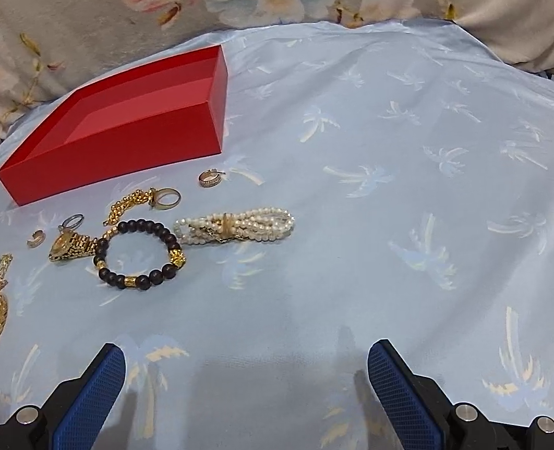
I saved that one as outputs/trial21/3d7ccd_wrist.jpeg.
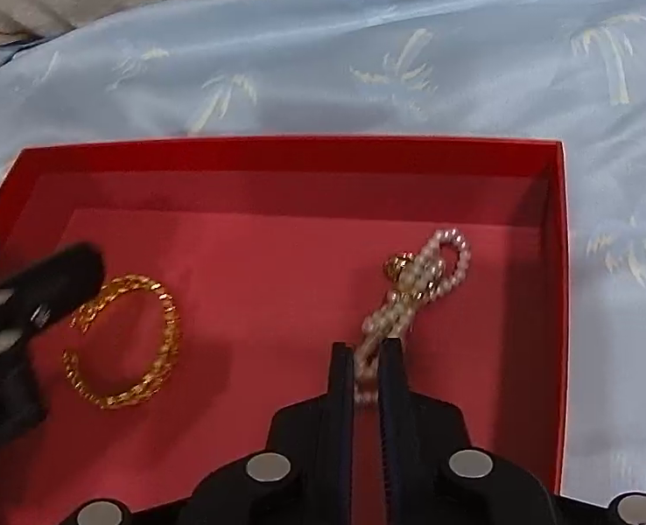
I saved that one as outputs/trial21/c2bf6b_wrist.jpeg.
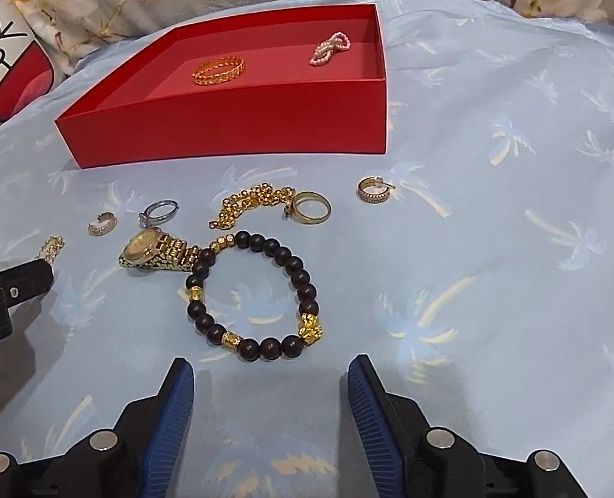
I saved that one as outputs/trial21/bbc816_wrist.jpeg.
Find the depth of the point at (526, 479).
Approximately 6.4 centimetres.
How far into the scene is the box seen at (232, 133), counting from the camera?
The depth is 22.7 centimetres.
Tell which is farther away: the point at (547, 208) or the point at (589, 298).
My answer is the point at (547, 208).
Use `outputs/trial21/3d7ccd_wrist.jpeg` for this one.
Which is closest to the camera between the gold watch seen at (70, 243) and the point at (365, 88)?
The gold watch seen at (70, 243) is nearer.
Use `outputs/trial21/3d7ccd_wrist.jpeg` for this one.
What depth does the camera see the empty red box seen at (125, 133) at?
The camera is 24.1 centimetres from the empty red box seen at (125, 133).
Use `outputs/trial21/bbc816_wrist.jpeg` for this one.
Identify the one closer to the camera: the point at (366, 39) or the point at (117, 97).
The point at (117, 97) is closer.
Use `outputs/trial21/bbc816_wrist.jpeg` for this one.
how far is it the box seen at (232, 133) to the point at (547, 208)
19.3 centimetres
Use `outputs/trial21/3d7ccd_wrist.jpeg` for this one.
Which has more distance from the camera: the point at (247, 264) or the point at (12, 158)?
The point at (12, 158) is the farther one.
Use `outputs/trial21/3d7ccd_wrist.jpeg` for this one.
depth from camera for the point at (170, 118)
The camera is 24.0 centimetres from the point at (170, 118).
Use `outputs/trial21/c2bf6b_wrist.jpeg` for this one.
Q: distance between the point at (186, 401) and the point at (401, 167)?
Estimated: 11.9 centimetres.
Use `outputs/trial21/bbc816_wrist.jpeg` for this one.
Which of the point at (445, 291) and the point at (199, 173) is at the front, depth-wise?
Closer: the point at (445, 291)
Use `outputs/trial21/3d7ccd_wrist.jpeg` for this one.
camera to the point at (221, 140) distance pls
The camera is 28.0 centimetres from the point at (221, 140).
